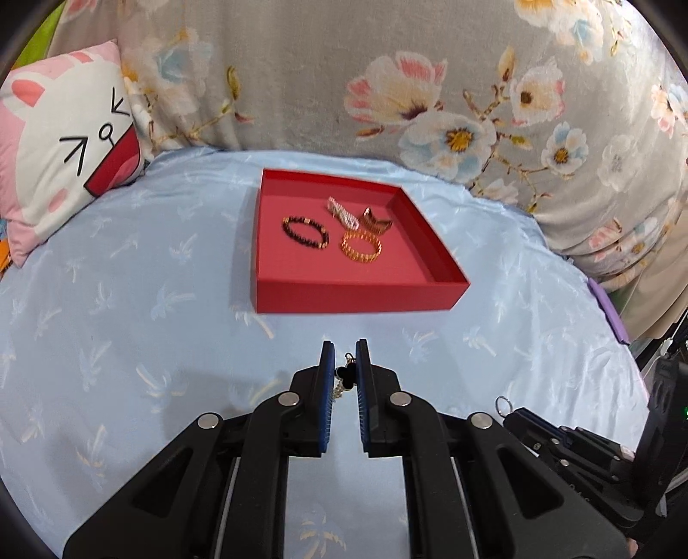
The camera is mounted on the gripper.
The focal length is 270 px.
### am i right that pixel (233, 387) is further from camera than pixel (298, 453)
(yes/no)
yes

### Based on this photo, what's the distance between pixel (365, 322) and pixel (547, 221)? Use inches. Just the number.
27.2

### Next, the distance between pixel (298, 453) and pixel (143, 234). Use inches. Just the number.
13.8

